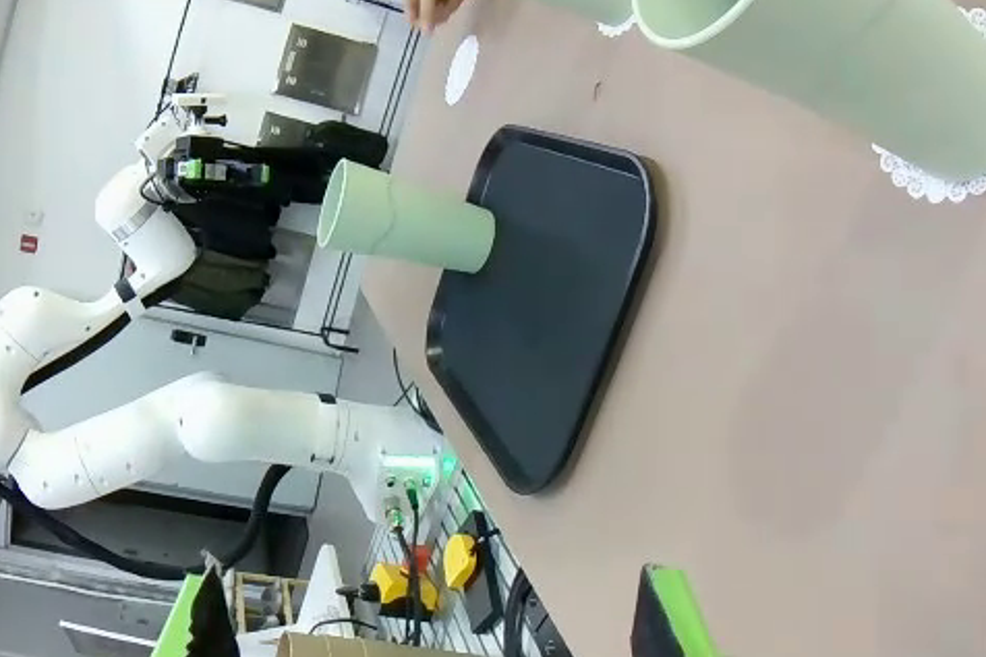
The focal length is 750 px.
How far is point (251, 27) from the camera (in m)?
3.853
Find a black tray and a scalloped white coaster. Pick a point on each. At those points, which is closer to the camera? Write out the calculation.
Black tray: pixel (527, 332), depth ≈ 61.9 cm
Scalloped white coaster: pixel (929, 187), depth ≈ 27.1 cm
Compare the depths: 27.1 < 61.9
Closer to the camera: scalloped white coaster
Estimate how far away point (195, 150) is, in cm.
93.0
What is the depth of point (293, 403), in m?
1.039
